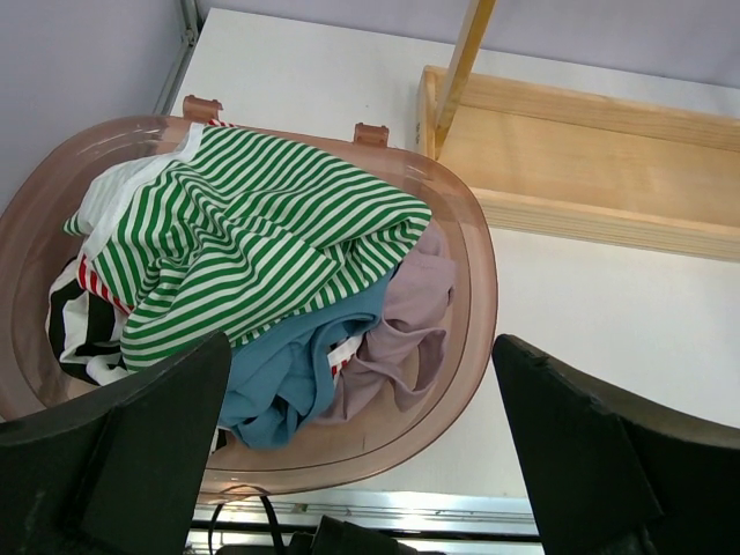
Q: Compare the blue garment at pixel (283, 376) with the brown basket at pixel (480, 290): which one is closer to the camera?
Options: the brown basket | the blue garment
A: the blue garment
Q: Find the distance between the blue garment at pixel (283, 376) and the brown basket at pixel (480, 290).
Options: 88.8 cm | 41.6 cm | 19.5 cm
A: 19.5 cm
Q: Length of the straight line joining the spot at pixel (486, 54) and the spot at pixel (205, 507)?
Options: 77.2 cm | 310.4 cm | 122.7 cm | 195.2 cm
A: 77.2 cm
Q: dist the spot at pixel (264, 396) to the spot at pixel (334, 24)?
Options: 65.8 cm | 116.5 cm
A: 65.8 cm
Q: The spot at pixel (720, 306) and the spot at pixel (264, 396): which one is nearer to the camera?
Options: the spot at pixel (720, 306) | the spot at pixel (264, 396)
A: the spot at pixel (264, 396)
